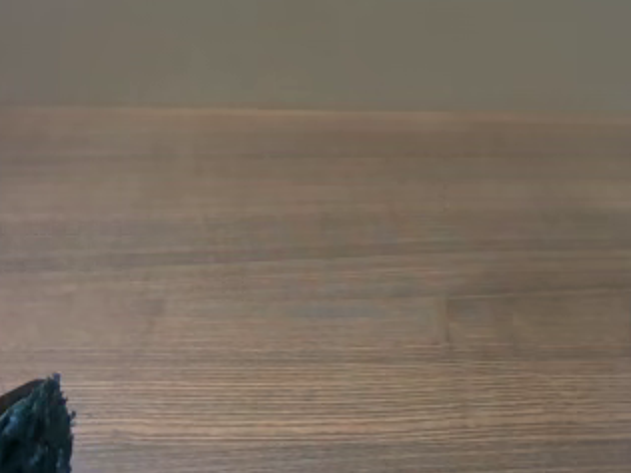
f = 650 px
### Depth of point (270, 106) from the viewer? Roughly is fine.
Around 61cm.

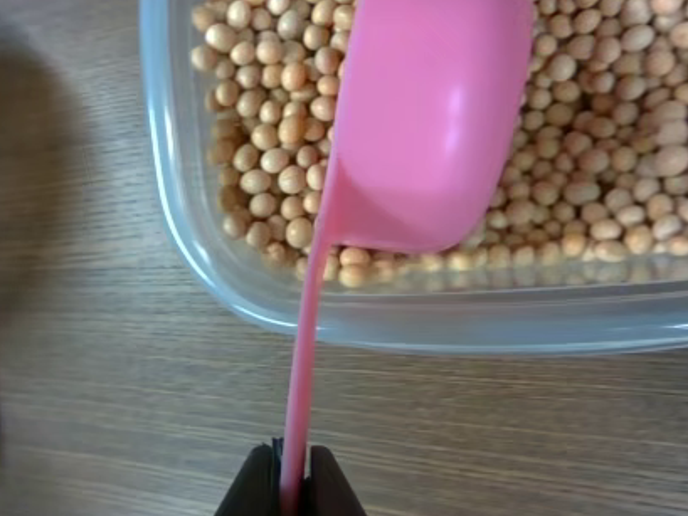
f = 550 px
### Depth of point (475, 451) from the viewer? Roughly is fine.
Around 19cm.

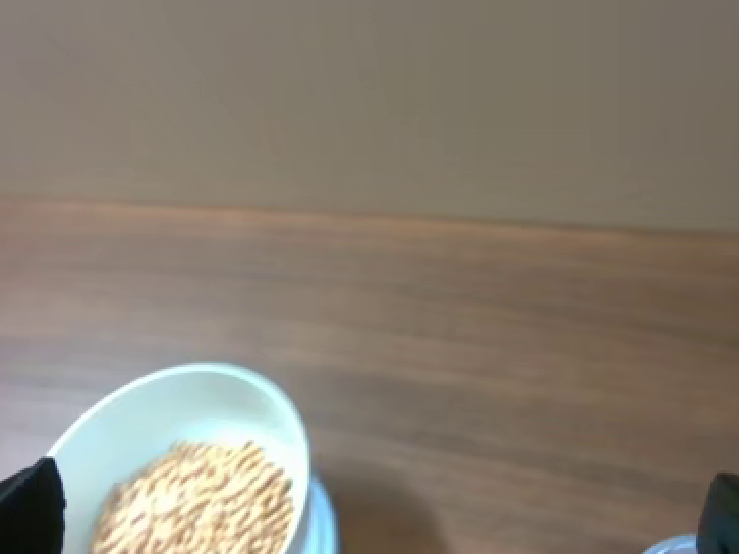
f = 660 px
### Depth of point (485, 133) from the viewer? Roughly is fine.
Around 53cm.

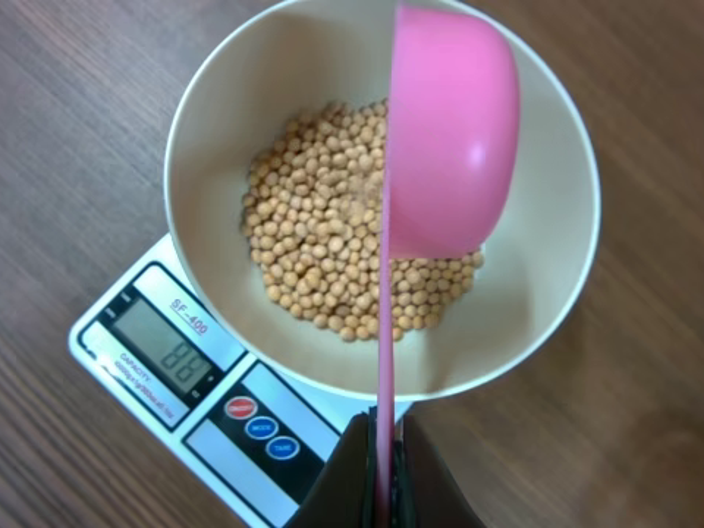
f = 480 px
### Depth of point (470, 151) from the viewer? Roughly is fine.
Around 11cm.

